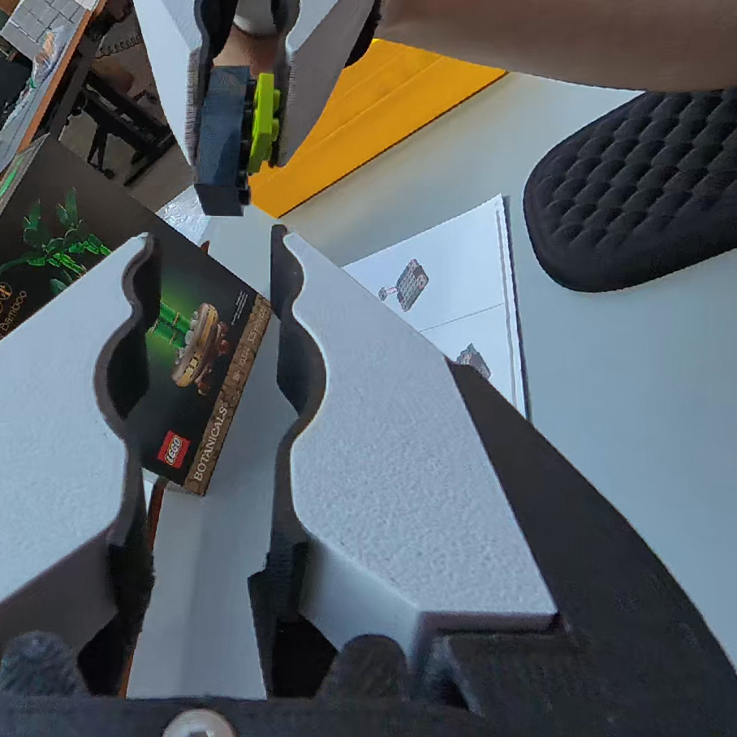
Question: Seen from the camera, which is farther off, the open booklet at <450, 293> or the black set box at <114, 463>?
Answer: open booklet

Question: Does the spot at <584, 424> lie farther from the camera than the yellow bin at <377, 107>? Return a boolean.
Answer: False

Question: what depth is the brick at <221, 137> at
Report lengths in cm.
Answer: 14.0

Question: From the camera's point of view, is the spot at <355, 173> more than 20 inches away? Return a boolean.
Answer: True

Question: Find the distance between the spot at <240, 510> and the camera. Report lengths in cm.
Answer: 51.6

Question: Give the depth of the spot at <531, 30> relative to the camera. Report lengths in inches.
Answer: 12.4

